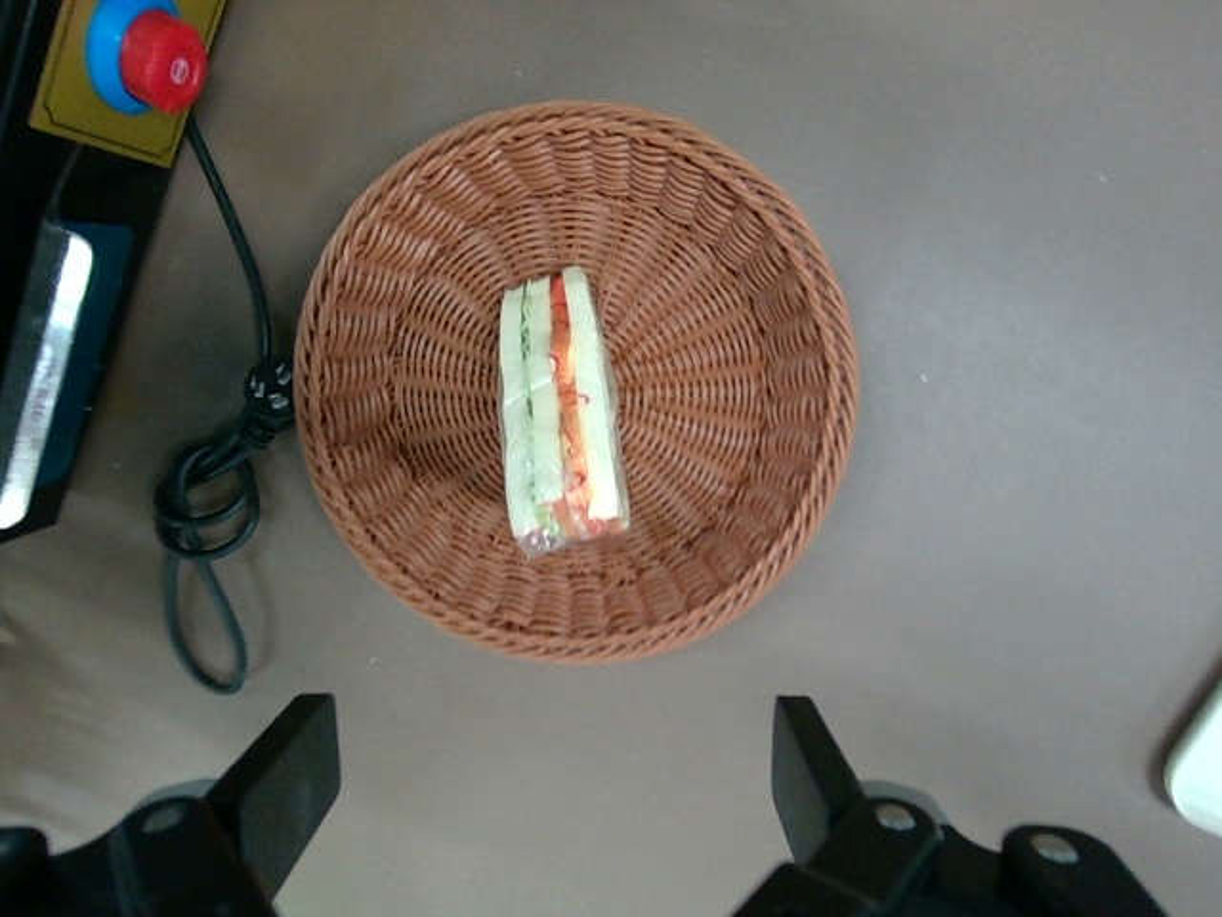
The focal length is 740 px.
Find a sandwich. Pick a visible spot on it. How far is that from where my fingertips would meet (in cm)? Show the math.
Where the fingertips would meet: pixel (561, 705), depth ≈ 16.3 cm
Sandwich: pixel (560, 411), depth ≈ 34.4 cm
Forward = object depth - fingertip depth = 34.4 - 16.3 = 18.1 cm
Right of the fingertips ≈ -1.4 cm
Down from the fingertips ≈ -7.9 cm
Total distance = sqrt(forward^2 + right^2 + down^2) = sqrt(18.1^2 + (-1.4)^2 + (-7.9)^2) = 19.8 cm
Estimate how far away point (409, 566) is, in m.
0.416
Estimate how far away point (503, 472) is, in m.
0.435
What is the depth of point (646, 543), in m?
0.444
